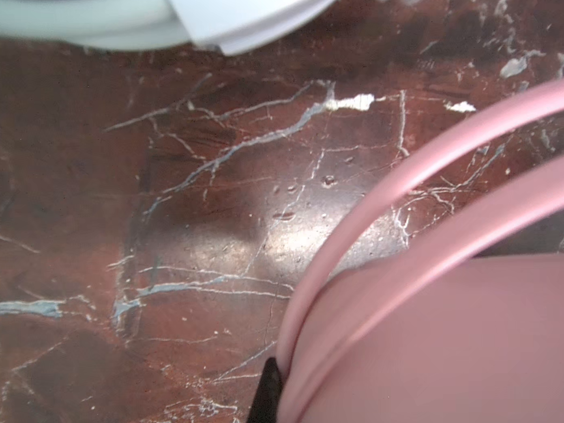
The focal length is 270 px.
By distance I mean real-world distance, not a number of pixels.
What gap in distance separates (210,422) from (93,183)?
0.149m

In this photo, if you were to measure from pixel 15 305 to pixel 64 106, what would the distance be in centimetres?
8.6

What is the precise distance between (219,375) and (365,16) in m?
0.180

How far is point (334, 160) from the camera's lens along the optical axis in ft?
0.403

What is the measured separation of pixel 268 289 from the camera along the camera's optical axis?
0.463ft

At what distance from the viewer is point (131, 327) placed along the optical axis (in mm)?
135

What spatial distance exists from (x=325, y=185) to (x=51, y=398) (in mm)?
172

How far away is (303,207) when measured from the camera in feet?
0.421

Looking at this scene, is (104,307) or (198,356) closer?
(104,307)

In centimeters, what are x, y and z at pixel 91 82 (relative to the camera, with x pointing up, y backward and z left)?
(4.2, -9.7, 6.6)

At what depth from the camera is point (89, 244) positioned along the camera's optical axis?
0.117 metres

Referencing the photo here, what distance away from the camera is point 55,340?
0.427ft

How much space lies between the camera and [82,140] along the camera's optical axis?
10.2 cm

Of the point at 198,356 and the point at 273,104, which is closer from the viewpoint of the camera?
the point at 273,104

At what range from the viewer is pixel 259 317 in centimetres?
14.7

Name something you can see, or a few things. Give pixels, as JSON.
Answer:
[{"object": "pink band", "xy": [417, 268]}]

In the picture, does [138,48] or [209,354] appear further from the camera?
[209,354]

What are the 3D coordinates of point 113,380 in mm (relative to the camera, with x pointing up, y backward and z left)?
(-83, -144, 89)
